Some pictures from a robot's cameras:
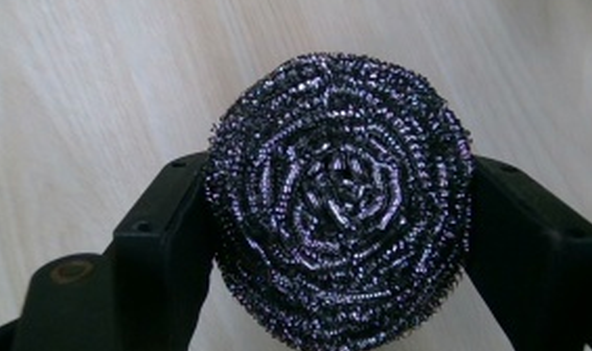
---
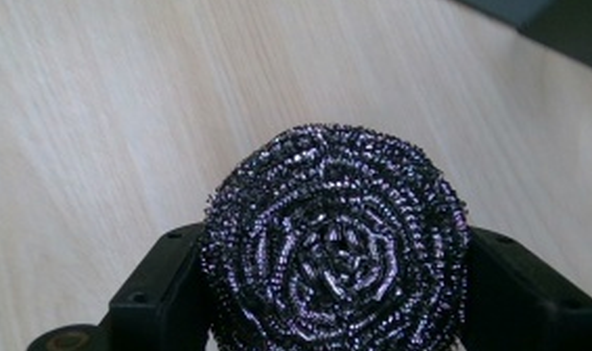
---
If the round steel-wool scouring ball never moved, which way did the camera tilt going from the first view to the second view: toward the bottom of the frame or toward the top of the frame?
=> toward the top of the frame
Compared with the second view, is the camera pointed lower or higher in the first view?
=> lower
